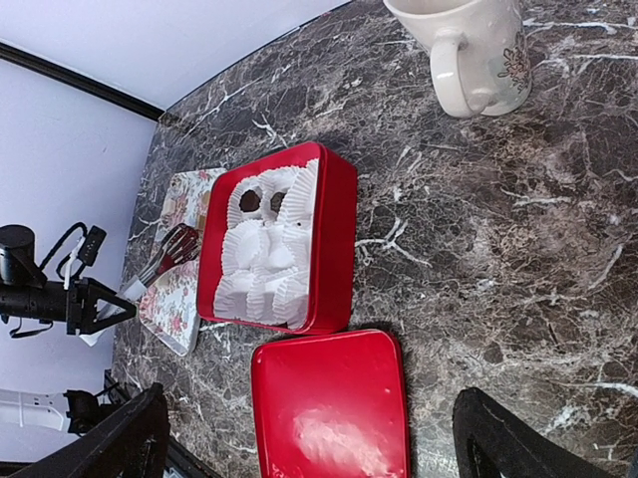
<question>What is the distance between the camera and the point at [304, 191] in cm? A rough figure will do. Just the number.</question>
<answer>37</answer>
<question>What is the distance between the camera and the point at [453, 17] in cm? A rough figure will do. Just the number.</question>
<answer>16</answer>
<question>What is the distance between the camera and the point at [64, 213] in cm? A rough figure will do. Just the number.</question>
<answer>69</answer>
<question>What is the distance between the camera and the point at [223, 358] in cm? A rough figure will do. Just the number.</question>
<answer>43</answer>
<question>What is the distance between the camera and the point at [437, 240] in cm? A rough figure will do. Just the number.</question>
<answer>28</answer>
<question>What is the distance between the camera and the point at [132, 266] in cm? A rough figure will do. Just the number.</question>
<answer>72</answer>
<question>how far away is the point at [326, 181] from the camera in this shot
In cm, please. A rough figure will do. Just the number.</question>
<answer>31</answer>
